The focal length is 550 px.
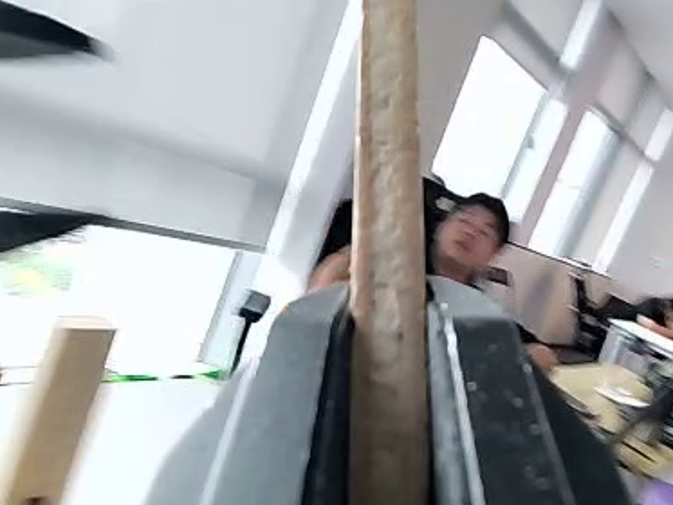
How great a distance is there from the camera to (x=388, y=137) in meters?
0.09

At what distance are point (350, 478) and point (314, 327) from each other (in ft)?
0.07

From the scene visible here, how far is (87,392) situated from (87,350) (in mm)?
23

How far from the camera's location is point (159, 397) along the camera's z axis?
712 millimetres

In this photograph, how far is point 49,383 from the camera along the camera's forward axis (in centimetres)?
29.2

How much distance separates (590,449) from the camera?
6.0 centimetres

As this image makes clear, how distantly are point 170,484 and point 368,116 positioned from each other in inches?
2.54

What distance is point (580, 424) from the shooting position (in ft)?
0.21

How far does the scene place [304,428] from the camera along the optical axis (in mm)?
63

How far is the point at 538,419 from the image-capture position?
6.2cm

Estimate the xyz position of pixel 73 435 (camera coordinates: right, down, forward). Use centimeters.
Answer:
(-13.7, 9.7, 30.3)

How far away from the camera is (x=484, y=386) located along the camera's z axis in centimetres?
6.5

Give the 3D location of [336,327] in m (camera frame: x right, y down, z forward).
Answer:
(0.000, 0.011, 0.079)

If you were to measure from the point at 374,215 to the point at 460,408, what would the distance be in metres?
0.04

